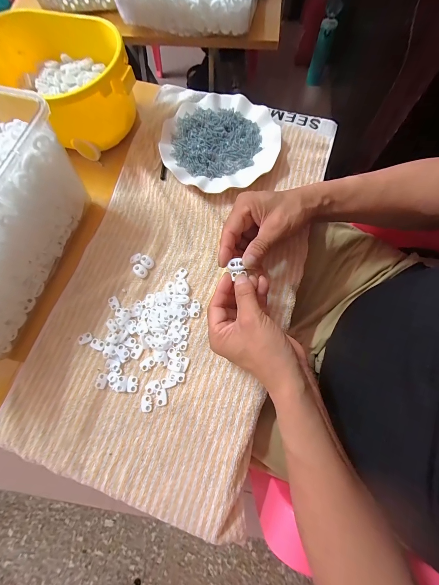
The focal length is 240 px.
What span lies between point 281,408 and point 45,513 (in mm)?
898

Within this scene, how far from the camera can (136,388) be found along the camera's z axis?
297 millimetres

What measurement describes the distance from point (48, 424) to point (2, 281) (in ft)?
0.576

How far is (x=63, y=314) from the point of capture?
0.326m

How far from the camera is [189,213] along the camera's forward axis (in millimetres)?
368

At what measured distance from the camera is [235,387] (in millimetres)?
295

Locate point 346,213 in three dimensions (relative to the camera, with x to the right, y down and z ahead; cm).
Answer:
(15.9, -10.0, 30.5)

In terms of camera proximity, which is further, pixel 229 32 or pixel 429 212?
pixel 229 32

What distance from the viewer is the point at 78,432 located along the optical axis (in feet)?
0.945

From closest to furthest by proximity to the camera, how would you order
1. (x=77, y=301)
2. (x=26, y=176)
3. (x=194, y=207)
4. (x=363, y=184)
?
1. (x=26, y=176)
2. (x=363, y=184)
3. (x=77, y=301)
4. (x=194, y=207)

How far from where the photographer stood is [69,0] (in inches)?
19.63

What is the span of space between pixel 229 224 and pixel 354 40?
134.4 centimetres

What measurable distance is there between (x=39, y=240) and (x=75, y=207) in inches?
2.91

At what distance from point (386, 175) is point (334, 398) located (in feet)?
0.966

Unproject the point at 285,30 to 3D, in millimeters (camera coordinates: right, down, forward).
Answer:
(303, -1200, 1111)

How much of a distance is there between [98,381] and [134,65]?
102.4cm

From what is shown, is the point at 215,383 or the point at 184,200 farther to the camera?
the point at 184,200

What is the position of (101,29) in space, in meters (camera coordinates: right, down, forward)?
(-0.169, -0.376, 0.348)

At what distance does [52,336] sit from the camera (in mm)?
318

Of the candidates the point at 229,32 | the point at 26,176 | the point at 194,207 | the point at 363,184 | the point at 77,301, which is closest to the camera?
the point at 26,176

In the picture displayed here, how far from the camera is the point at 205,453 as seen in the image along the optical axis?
0.276 meters

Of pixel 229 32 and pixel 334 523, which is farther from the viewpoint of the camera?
pixel 229 32

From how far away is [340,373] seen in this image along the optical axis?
0.344m
